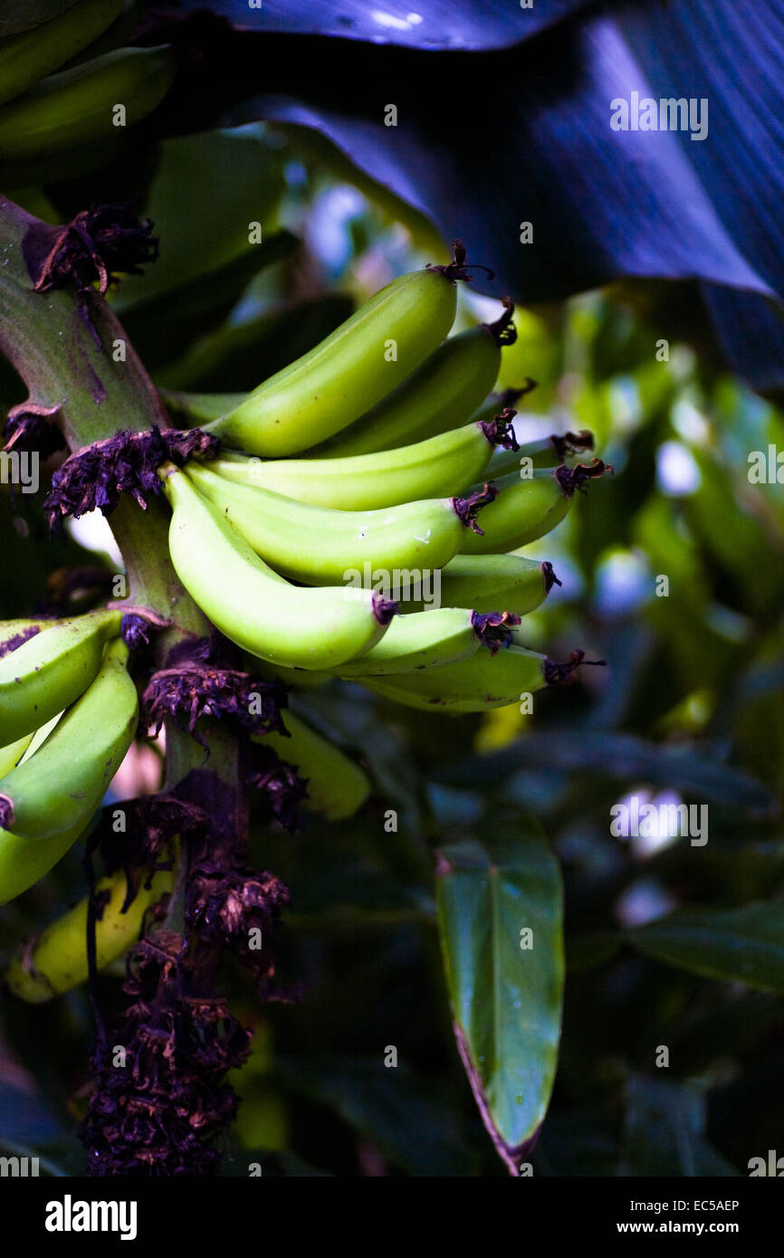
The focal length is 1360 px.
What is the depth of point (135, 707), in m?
0.624
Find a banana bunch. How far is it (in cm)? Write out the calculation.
Location: (380, 509)
Opposite edges: (329, 810), (415, 271)
Size in the image = √((415 - 329)² + (810 - 271)²) = 546 px
Real size ≈ 26.1 cm
Distance from the camera = focal length × real size / size in the image = 1360 × 26.1 / 546 = 65.0 cm
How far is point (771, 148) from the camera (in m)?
0.769
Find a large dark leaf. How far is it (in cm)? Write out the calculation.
Location: (505, 975)
Opposite edges: (494, 826), (515, 1174)
Size in the image = √((515 - 494)² + (1174 - 826)²) = 349 px
Real size ≈ 19.2 cm
Distance from the camera = focal length × real size / size in the image = 1360 × 19.2 / 349 = 74.8 cm
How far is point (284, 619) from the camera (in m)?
0.567
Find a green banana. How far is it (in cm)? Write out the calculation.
Location: (377, 471)
Opposite edges: (213, 471), (512, 441)
Size in the image = √((512 - 213)² + (471 - 441)²) = 301 px
Real size ≈ 14.3 cm
Distance from the camera = focal length × real size / size in the image = 1360 × 14.3 / 301 = 64.6 cm
